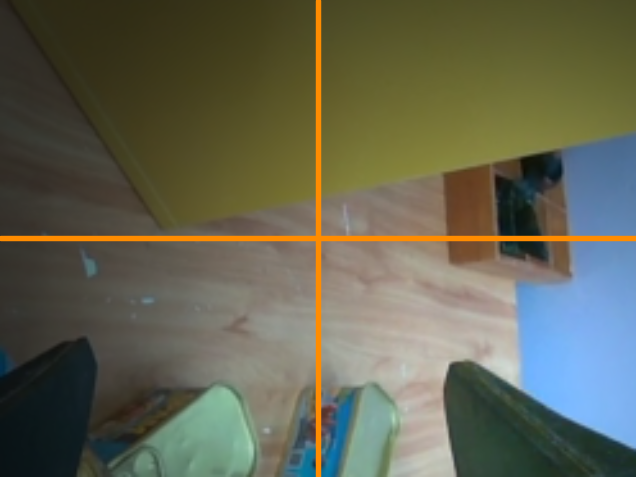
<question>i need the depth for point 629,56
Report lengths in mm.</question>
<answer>242 mm</answer>
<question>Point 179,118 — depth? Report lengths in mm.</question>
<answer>334 mm</answer>
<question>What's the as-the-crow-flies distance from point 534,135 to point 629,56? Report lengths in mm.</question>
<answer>43 mm</answer>
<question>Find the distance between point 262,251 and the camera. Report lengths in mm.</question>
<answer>465 mm</answer>
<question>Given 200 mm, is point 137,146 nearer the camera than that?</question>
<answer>No</answer>
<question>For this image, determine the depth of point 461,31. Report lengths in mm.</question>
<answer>258 mm</answer>
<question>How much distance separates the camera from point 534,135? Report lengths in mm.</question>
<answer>272 mm</answer>
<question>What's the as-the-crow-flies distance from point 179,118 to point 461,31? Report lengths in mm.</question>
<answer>140 mm</answer>
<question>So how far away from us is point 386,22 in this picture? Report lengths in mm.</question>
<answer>267 mm</answer>
